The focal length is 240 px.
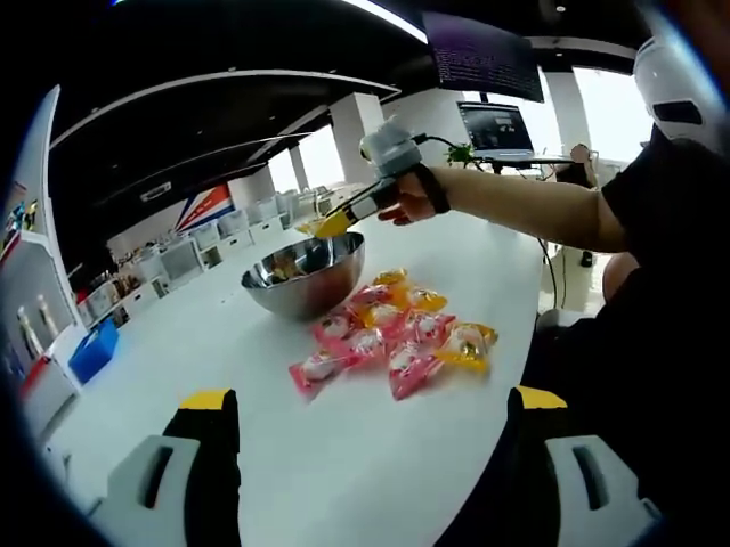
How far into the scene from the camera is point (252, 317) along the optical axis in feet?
1.305

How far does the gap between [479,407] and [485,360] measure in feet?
0.144

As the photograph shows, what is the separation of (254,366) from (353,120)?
4545mm

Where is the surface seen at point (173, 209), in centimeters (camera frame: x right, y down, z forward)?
(-625.5, -214.9, 535.2)

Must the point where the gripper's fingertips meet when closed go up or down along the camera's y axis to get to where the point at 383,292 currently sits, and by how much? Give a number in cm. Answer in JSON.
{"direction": "up", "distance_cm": 3.0}

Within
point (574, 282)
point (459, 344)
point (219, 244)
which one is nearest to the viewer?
point (459, 344)

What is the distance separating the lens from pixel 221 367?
10.94 inches

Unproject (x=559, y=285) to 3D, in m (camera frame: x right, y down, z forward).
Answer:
(1.399, 0.059, 1.413)

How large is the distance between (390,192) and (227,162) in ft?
22.727

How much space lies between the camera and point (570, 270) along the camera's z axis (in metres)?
1.519

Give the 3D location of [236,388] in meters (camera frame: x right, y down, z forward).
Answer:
(-0.169, 0.136, 0.238)

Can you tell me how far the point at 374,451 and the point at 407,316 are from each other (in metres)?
0.161

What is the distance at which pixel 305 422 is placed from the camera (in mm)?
186

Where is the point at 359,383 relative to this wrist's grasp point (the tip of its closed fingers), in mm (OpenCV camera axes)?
(-11, 54, 96)

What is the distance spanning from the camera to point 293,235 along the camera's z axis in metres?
1.026

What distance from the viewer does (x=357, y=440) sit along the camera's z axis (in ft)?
0.530

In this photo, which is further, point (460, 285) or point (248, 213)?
point (248, 213)

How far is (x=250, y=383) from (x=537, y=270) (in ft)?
1.440

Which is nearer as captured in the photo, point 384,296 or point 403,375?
point 403,375

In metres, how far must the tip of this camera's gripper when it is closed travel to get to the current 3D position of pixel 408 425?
0.086

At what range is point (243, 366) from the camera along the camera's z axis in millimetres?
275

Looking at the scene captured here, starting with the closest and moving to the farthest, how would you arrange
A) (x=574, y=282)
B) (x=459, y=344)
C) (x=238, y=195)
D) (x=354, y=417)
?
(x=354, y=417)
(x=459, y=344)
(x=574, y=282)
(x=238, y=195)

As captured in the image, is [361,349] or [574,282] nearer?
[361,349]

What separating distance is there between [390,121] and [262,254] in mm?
742

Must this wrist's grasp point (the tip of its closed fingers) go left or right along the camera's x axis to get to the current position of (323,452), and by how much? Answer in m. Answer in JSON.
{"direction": "left", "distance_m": 0.038}

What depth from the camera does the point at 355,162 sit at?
4.158 meters

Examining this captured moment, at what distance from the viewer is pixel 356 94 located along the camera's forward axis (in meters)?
3.441
